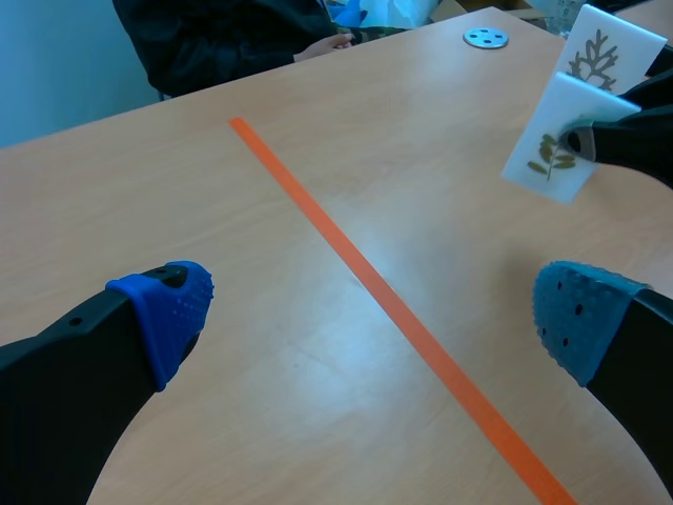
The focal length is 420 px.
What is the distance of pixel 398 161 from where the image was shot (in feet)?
1.57

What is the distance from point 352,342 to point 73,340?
0.935 ft

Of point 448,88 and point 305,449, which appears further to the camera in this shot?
point 448,88

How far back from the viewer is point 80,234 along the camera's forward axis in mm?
416

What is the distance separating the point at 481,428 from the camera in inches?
11.90

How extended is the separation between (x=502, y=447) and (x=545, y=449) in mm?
31

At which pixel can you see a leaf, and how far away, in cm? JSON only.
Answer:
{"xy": [549, 155], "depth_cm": 31.2}

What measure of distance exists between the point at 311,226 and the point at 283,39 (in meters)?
0.57

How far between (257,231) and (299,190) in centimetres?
7.0

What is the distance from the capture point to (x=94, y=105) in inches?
37.19

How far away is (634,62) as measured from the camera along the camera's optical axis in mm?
413

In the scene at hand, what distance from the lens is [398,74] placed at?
0.59 metres

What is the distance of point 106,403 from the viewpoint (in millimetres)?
78

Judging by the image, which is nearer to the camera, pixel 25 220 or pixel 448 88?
pixel 25 220

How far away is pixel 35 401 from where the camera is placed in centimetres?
6.3

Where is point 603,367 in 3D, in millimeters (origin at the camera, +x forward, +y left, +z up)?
(91, -59, -24)

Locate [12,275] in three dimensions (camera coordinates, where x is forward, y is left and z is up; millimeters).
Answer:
(387, 311, -14)
